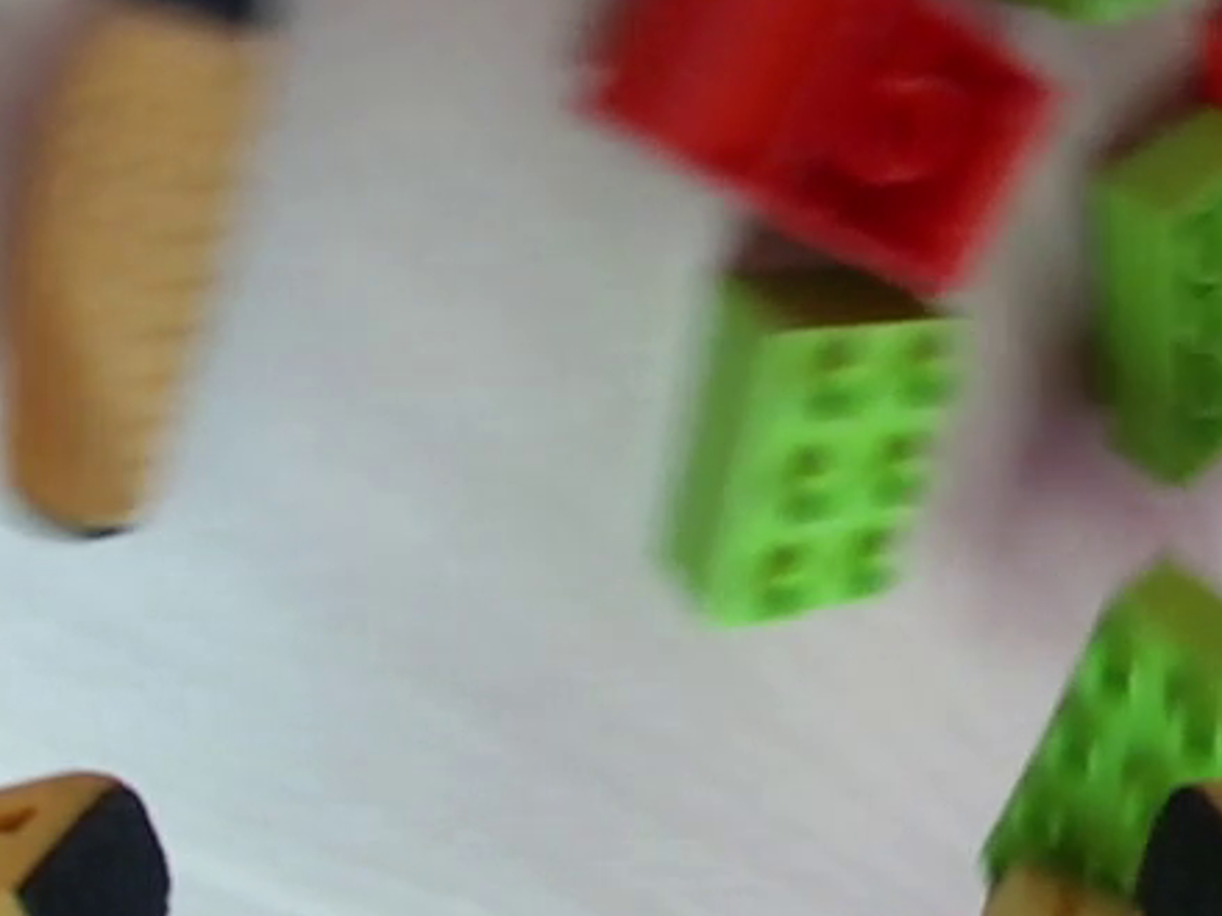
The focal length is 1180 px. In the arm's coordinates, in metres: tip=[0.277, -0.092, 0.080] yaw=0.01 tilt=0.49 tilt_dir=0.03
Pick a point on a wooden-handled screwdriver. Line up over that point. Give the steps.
Wooden-handled screwdriver: at (118, 224)
Where the gripper would land: (389, 439)
Offset right in the picture: about -0.029 m
Offset up in the picture: about 0.044 m
Picture right, in the arm's axes = (cos(yaw), sin(yaw)) = (cos(0.01), sin(0.01)) = (1.000, 0.010)
Picture up, in the arm's axes = (-sin(yaw), cos(yaw)) = (-0.010, 1.000)
Move = offset right * picture right + offset up * picture up = -0.029 * (1.000, 0.010) + 0.044 * (-0.010, 1.000) = (-0.029, 0.044) m
Goal = tip + move = (0.277, -0.092) + (-0.029, 0.044) = (0.248, -0.048) m
Distance to move = sqrt((-0.029)^2 + 0.044^2) = 0.053 m
Lined up to begin with (within 0.02 m)? 0.053 >= 0.02, so no
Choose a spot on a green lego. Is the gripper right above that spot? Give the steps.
Green lego: at (1151, 714)
Where the gripper would land: (389, 439)
Offset right in the picture: about 0.085 m
Offset up in the picture: about -0.038 m
Picture right, in the arm's axes = (cos(yaw), sin(yaw)) = (cos(0.01), sin(0.01)) = (1.000, 0.010)
Picture up, in the arm's axes = (-sin(yaw), cos(yaw)) = (-0.010, 1.000)
Move = offset right * picture right + offset up * picture up = 0.085 * (1.000, 0.010) + (-0.038) * (-0.010, 1.000) = (0.085, -0.037) m
Goal = tip + move = (0.277, -0.092) + (0.085, -0.037) = (0.362, -0.129) m
Distance to move = sqrt(0.085^2 + (-0.037)^2) = 0.093 m
Lined up (within 0.02 m)? 0.093 >= 0.02, so no
